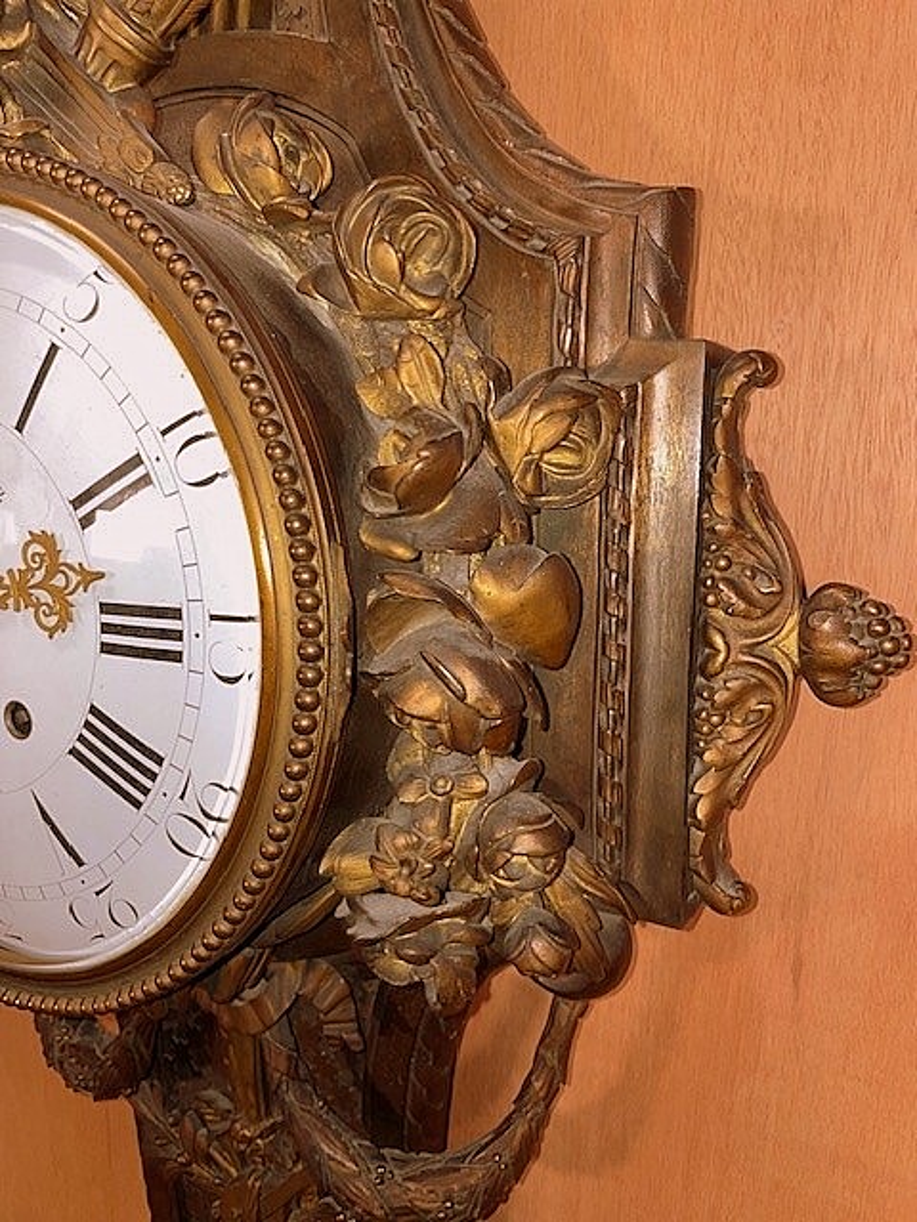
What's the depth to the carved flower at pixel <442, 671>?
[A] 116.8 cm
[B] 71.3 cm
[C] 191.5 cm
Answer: B
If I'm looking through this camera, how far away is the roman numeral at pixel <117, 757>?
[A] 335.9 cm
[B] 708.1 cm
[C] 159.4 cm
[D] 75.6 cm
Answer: D
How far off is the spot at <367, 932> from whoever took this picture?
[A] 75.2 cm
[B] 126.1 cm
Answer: A
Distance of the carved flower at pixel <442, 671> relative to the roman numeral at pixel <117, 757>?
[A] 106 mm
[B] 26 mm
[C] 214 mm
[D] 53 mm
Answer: A
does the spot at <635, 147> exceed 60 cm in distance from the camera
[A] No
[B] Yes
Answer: B
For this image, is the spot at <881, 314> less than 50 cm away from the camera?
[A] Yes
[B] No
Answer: B
